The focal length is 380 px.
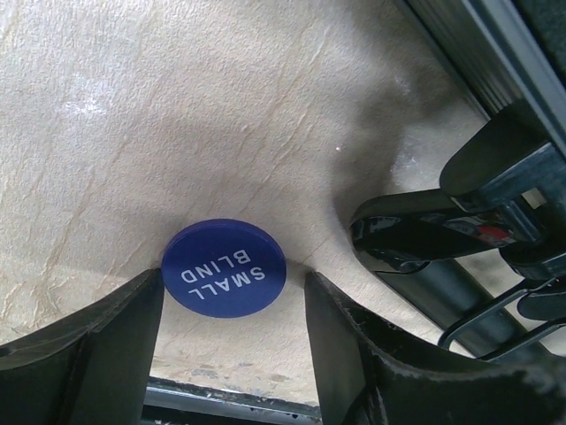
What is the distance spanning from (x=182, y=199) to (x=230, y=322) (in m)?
0.064

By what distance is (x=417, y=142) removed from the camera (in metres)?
0.123

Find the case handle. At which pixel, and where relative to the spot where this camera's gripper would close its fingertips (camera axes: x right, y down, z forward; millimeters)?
[439,239], offset (60, -19, -45)

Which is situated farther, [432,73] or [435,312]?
[435,312]

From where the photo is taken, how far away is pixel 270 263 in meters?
0.142

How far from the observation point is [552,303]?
126 mm

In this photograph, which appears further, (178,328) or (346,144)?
(178,328)

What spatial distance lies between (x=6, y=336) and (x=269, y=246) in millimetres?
129

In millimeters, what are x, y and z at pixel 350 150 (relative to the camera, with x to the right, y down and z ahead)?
(21, -20, 123)

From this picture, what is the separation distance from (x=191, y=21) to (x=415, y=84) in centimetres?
6.6

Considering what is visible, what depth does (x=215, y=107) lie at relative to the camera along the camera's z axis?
112 mm

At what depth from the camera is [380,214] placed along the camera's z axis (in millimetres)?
108

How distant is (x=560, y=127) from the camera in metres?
0.066

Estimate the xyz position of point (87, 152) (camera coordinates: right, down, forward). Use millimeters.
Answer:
(-62, -19, 116)

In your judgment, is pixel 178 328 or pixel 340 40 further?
pixel 178 328

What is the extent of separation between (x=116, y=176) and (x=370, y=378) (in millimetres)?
97

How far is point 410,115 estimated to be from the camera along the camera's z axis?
11.8 centimetres

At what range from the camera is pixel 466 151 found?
84mm
